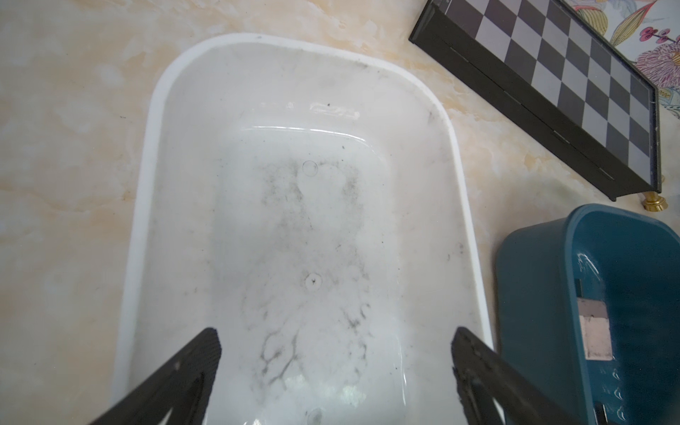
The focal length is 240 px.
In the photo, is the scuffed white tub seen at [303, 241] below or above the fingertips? Above
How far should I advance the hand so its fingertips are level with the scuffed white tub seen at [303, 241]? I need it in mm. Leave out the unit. 81
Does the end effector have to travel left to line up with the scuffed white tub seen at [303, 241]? Yes
